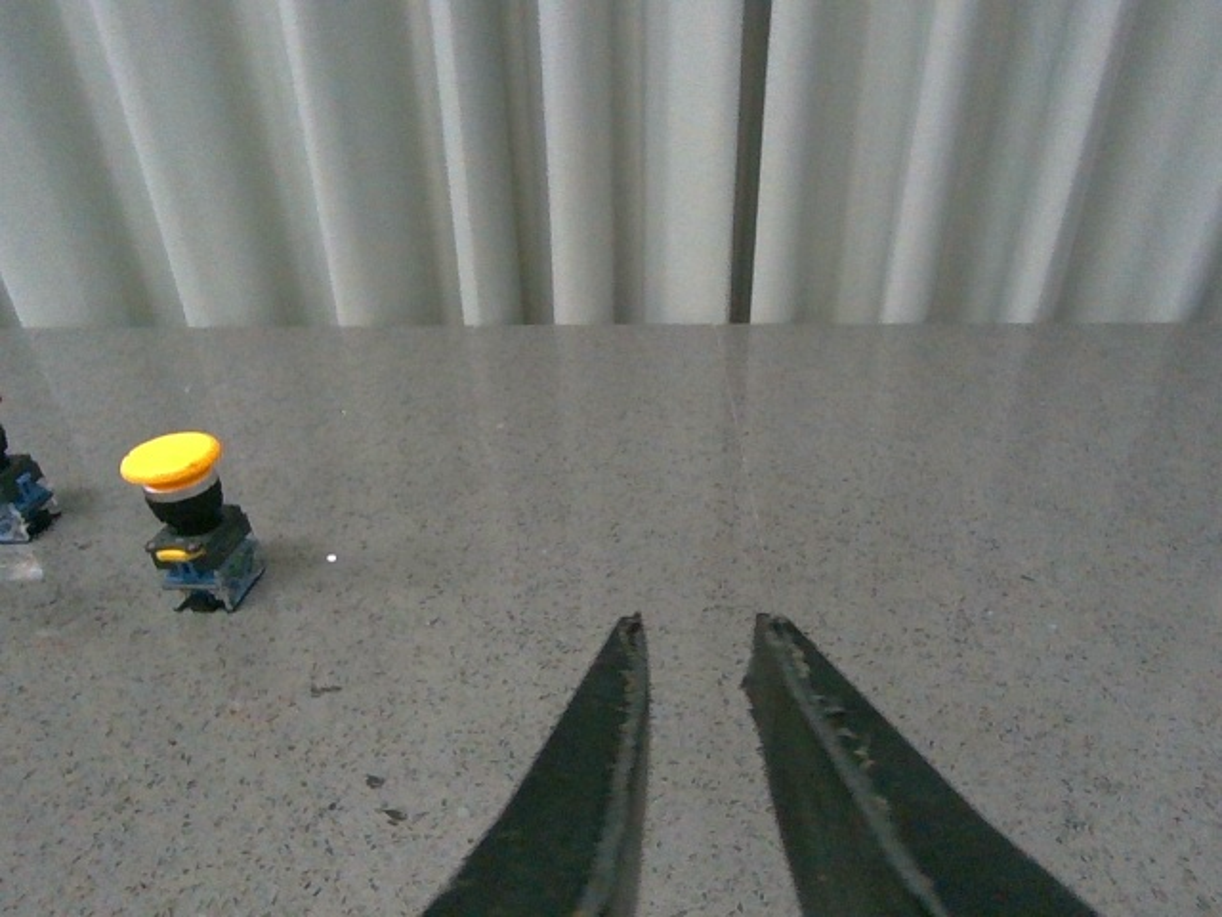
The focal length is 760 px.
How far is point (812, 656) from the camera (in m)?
0.09
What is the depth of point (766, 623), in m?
0.09
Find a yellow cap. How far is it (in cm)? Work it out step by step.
Location: (176, 459)
Edges: (123, 461), (216, 461)
Apparent span = 216 - 123 = 93 px
Actual span ≈ 3.7 cm
Depth = focal length · actual span / apparent span = 760 · 3.7 / 93 = 30.2 cm
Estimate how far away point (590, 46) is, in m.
0.58
